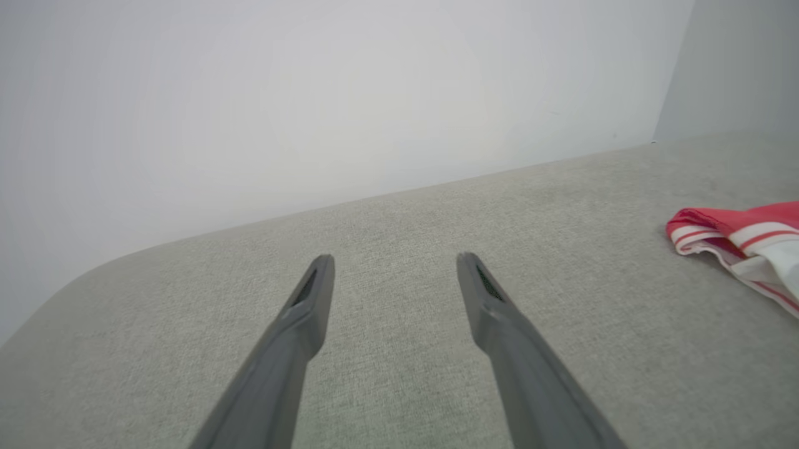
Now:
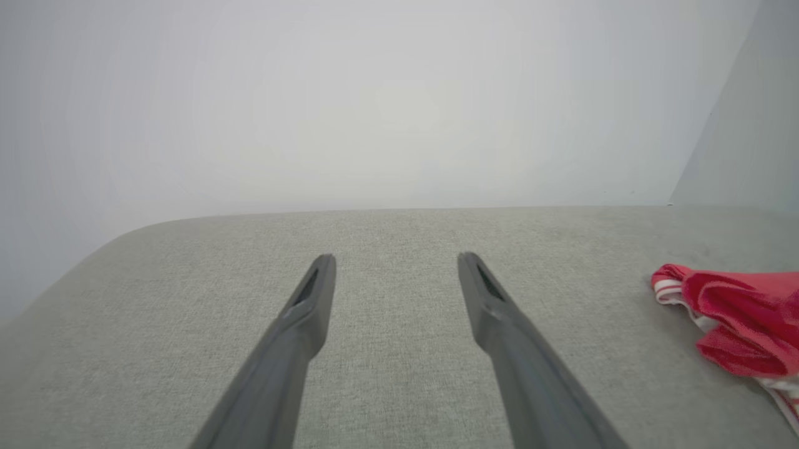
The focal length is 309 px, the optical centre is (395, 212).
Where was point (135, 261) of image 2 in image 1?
[74, 314]
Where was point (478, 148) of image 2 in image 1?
[447, 116]
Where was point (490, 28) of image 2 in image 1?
out of view
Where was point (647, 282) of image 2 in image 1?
[661, 232]
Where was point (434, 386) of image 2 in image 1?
[436, 416]
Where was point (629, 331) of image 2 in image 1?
[654, 295]
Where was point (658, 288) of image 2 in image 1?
[676, 237]
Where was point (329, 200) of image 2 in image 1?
[296, 201]
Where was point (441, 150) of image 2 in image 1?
[408, 125]
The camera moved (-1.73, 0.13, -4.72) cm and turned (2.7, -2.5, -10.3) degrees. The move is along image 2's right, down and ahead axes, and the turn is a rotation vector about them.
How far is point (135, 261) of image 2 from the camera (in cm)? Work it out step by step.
In image 1: (74, 314)
Lens distortion: too large to triangulate
Depth ≈ 33.6 cm
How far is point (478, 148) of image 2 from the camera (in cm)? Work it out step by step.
In image 1: (447, 116)
Lens distortion: small
With the camera's turn undone = (447, 116) rotated by (-2.7, 2.5, 10.3) degrees = (475, 143)
Parallax in y = 143 - 148 = -5 px, too small to triangulate
Depth ≈ 57.3 cm
